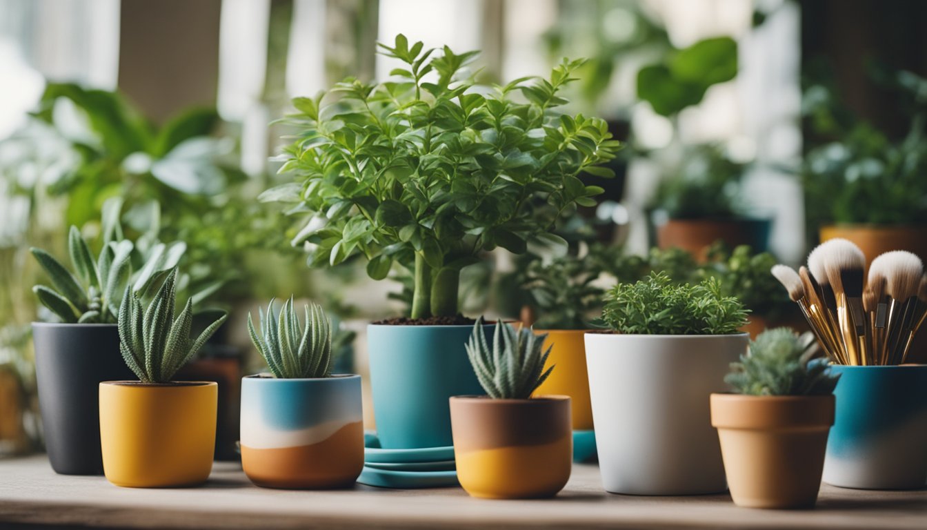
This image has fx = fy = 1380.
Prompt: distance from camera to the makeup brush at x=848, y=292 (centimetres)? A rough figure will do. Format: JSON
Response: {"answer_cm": 109}

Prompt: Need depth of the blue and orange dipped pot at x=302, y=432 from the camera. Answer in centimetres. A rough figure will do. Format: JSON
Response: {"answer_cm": 106}

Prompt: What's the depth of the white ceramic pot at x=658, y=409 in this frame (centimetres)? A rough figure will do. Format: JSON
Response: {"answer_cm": 104}

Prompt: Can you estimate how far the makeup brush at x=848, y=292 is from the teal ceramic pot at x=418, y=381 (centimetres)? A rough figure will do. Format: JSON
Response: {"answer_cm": 35}

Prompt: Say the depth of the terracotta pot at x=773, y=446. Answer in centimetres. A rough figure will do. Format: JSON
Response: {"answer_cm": 97}

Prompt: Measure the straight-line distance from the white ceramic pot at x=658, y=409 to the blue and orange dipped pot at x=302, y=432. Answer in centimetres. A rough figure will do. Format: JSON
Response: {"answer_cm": 27}

